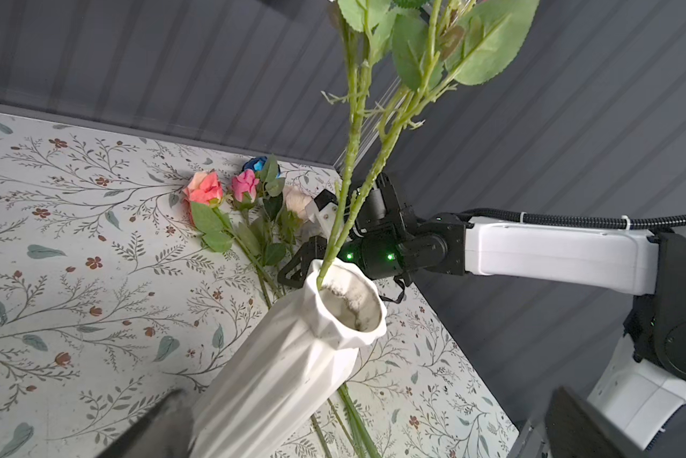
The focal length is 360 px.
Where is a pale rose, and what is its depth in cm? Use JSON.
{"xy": [203, 189], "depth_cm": 54.4}
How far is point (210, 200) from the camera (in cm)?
55.2
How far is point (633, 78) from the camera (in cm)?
66.1
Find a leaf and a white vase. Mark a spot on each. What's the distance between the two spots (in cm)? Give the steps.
Leaf: pixel (499, 19), depth ≈ 18.7 cm
White vase: pixel (292, 363), depth ≈ 25.3 cm
Gap in the image plane ≈ 22.9 cm
Depth gap = 25.3 − 18.7 = 6.6 cm
Straight-line distance = √(gap in the image plane² + depth gap²) = √(22.9² + 6.6²) = 23.8 cm
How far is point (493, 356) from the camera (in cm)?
79.9
